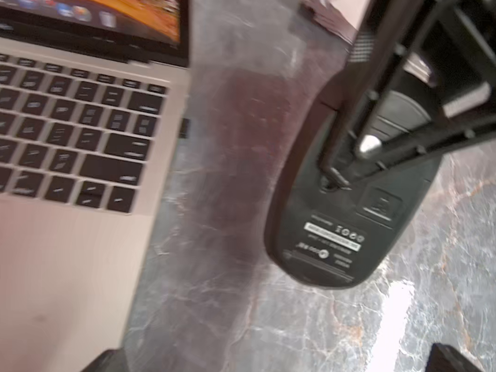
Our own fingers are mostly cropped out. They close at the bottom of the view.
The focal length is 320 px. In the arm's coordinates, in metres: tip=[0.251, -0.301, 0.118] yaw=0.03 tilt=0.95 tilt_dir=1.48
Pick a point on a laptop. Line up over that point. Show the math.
Laptop: pixel (11, 79)
Where the gripper would land: (247, 358)
Offset right in the image ≈ -0.179 m
Offset up in the image ≈ 0.169 m
Image right, in the arm's axes = (cos(yaw), sin(yaw)) = (cos(0.03), sin(0.03)) = (1.000, 0.030)
Image up, in the arm's axes = (-sin(yaw), cos(yaw)) = (-0.030, 1.000)
Move = offset right × image right + offset up × image up = -0.179 × (1.000, 0.030) + 0.169 × (-0.030, 1.000) = (-0.184, 0.164) m
Target = tip + move = (0.251, -0.301) + (-0.184, 0.164) = (0.067, -0.137) m
Distance to move = √((-0.184)² + 0.164²) = 0.246 m
Lined up before moving (within 0.02 m)? 0.246 ≥ 0.02, so no
